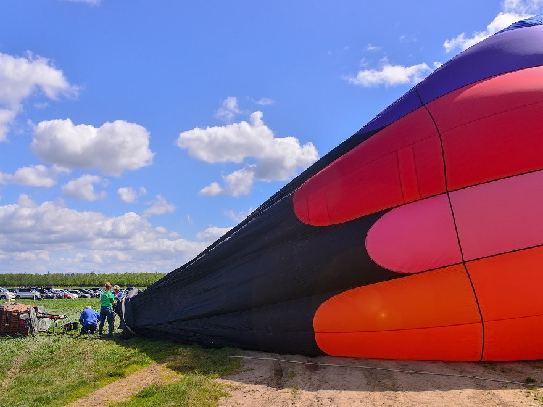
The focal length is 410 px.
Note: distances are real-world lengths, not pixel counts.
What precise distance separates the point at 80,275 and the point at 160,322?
245ft

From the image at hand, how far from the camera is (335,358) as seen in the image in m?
6.31

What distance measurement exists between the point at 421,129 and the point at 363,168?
996mm

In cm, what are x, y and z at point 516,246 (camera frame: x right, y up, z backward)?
(312, -55, -522)

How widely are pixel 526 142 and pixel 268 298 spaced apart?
4.43 m

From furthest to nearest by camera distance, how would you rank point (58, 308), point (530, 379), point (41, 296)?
point (41, 296)
point (58, 308)
point (530, 379)

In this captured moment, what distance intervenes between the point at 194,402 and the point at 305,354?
2275mm

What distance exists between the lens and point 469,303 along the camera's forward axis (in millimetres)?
5390

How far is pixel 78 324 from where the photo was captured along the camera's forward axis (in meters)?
11.5

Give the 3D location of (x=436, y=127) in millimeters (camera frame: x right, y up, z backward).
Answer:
(2390, 1102, -5950)

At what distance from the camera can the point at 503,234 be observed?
5259mm

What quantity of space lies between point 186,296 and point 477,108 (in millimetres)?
5994

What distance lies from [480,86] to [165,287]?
263 inches

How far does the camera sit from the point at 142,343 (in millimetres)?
8132

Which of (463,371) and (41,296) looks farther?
(41,296)

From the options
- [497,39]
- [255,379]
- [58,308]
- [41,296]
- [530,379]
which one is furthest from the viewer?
[41,296]

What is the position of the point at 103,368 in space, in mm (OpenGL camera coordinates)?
(-2611, -2565, -6418)

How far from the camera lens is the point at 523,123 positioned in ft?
17.9

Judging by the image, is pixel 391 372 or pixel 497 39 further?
pixel 497 39

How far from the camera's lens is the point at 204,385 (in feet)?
17.7

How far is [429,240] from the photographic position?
5.61 metres

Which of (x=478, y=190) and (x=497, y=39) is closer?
(x=478, y=190)

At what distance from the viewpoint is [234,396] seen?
16.7 ft
